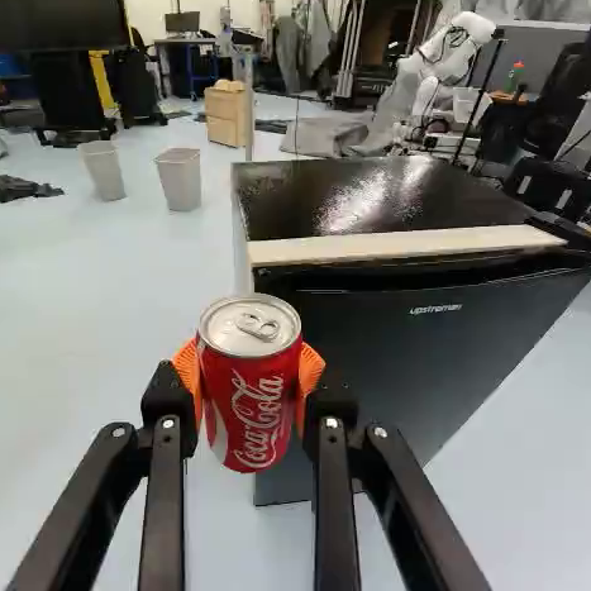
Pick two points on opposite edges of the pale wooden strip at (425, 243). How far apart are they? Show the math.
Real size ≈ 42.2 cm
Endpoints: (250, 254), (553, 235)
Size in the image = sqrt((553 - 250)^2 + (254 - 235)^2) = 304 px
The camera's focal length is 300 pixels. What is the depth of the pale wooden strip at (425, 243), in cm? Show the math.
Distance = focal length * real size / size in the image = 300 * 42.2 / 304 = 41.6 cm
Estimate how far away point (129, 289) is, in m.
1.537
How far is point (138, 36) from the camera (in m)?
5.438
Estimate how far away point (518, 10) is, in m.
2.617
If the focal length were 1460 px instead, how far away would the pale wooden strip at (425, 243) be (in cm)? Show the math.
Distance = focal length * real size / size in the image = 1460 * 42.2 / 304 = 202.7 cm
